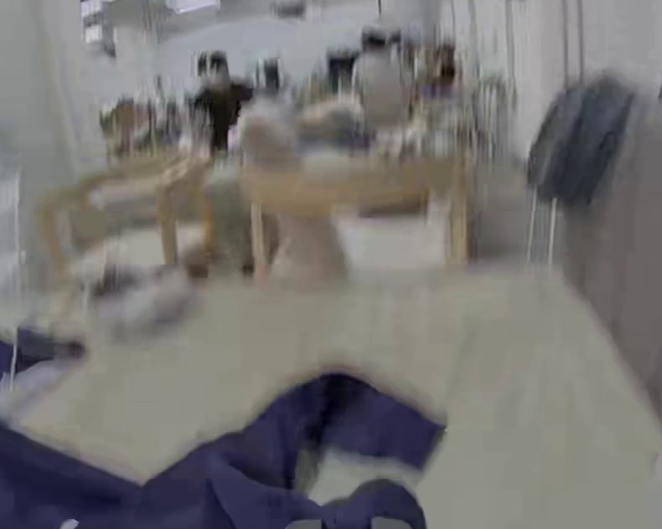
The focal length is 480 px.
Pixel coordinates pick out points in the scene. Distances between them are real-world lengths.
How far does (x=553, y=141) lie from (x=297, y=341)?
56.3 centimetres

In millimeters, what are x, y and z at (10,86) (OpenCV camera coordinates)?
(-2257, -1319, 2769)

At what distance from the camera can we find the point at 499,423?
0.588 meters

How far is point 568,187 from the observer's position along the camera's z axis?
0.677 metres

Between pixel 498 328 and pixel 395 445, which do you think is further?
pixel 498 328

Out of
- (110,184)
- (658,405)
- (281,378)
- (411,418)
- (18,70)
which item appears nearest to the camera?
(658,405)

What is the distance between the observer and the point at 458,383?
2.243ft

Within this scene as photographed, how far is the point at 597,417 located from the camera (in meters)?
0.564

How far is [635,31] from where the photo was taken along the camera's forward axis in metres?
2.478

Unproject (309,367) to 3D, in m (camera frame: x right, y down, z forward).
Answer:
(-0.036, 0.170, 0.778)

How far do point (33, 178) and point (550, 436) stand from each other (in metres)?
3.638

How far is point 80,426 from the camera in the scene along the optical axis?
2.192 ft

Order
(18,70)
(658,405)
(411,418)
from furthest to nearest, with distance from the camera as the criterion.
(18,70) → (411,418) → (658,405)

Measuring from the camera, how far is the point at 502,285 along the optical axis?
39.61 inches

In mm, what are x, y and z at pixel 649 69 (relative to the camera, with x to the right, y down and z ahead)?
(1950, -1284, 2403)

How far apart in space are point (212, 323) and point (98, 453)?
1.357ft

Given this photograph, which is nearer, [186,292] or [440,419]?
[440,419]

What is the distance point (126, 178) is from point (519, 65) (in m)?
2.979

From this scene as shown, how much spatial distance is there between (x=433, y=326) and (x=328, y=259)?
1.114 feet

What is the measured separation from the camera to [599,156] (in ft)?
1.962

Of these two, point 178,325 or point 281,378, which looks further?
point 178,325

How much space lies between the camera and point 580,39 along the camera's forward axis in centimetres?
288.5

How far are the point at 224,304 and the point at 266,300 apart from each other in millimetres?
100
